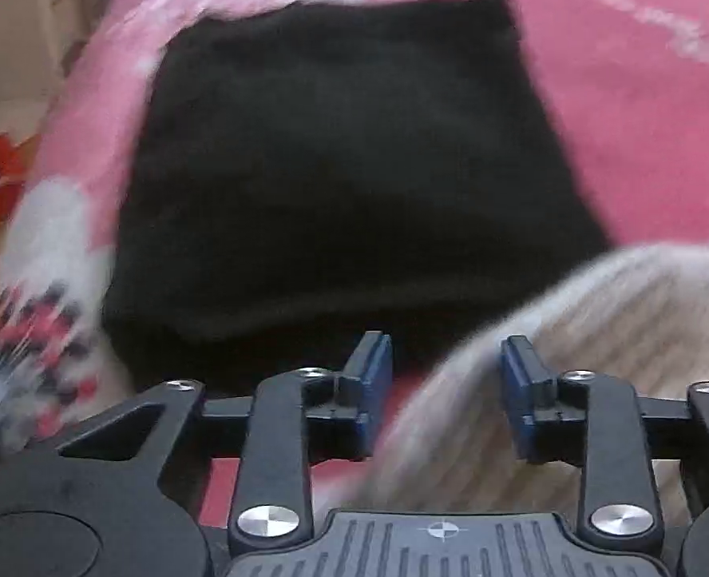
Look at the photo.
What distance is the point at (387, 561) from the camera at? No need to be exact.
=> 7 centimeters, roughly.
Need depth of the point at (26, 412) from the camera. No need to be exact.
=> The camera is 20 centimeters from the point at (26, 412).
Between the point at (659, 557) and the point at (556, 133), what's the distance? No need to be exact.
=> approx 26 centimeters
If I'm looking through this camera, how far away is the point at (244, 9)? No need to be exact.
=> Around 39 centimeters.
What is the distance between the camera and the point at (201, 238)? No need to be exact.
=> The depth is 21 centimeters.
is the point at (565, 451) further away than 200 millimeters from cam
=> No.
